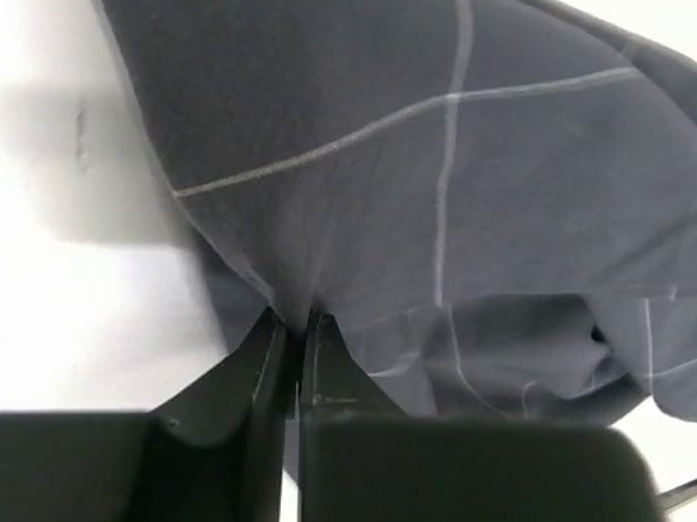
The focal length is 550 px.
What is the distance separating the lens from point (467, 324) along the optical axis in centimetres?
21.3

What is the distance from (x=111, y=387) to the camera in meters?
0.164

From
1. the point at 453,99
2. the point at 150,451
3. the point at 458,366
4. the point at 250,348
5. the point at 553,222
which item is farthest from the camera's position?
the point at 458,366

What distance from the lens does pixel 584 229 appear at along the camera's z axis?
0.188 m

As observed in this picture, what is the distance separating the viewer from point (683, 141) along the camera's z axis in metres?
0.185

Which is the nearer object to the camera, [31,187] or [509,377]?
[31,187]

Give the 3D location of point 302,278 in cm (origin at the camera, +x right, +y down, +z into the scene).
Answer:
(-1.3, 0.5, 15.3)

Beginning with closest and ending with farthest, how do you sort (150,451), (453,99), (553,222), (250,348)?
(150,451), (250,348), (453,99), (553,222)

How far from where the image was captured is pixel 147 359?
0.164m

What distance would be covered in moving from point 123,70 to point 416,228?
3.69 inches

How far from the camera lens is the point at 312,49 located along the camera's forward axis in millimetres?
132

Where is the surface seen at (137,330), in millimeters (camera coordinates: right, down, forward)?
(-61, 20, 156)

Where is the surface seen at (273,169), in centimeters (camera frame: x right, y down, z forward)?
(-2.0, -2.4, 14.2)

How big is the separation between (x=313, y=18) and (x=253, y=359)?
0.263 ft

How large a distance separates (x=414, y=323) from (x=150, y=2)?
133 millimetres

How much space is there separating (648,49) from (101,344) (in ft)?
0.644

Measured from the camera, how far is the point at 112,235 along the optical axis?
13.5 cm

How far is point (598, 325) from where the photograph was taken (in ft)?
0.766

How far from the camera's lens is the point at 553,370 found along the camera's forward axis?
0.777 ft

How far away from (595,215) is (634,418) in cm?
31.2

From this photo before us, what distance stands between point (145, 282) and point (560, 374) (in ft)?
0.587

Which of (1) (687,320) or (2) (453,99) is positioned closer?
(2) (453,99)

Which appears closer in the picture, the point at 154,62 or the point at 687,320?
the point at 154,62
